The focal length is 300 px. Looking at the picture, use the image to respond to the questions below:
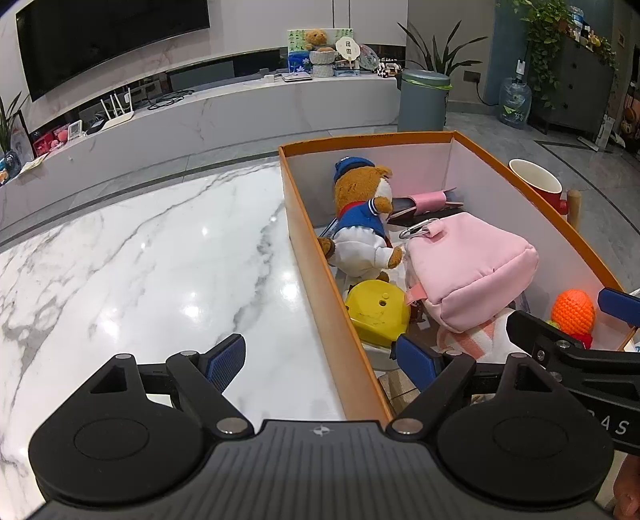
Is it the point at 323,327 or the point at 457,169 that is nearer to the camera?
the point at 323,327

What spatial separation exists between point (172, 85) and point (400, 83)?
132.0 centimetres

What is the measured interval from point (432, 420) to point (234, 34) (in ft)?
6.15

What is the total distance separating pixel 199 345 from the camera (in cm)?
24.8

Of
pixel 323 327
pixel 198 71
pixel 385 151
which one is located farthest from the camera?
pixel 198 71

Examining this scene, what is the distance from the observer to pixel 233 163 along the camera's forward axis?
1.35 metres

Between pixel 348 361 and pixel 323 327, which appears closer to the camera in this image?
pixel 348 361

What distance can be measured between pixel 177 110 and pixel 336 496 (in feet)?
5.55

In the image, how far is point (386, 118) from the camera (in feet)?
5.30

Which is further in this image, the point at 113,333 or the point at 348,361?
the point at 113,333

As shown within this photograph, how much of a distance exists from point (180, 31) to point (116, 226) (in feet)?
4.72

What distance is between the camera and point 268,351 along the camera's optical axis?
24.4cm

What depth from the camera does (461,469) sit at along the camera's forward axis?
43 millimetres

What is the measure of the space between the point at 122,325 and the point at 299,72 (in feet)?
5.68

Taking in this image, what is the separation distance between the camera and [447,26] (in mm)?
1381

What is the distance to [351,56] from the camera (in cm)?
142.5

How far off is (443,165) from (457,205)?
0.06 meters

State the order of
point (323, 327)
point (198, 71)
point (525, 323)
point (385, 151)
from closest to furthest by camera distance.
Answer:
point (525, 323)
point (323, 327)
point (385, 151)
point (198, 71)

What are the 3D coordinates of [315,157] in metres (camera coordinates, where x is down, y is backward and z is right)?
(-0.121, -0.316, -0.007)

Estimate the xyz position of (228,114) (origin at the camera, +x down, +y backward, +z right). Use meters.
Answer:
(-0.812, -1.388, -0.498)

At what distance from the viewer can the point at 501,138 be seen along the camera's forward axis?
5.248ft

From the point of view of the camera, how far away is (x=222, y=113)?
137.3cm

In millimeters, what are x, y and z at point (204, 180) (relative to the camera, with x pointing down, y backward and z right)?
(-142, -449, -192)
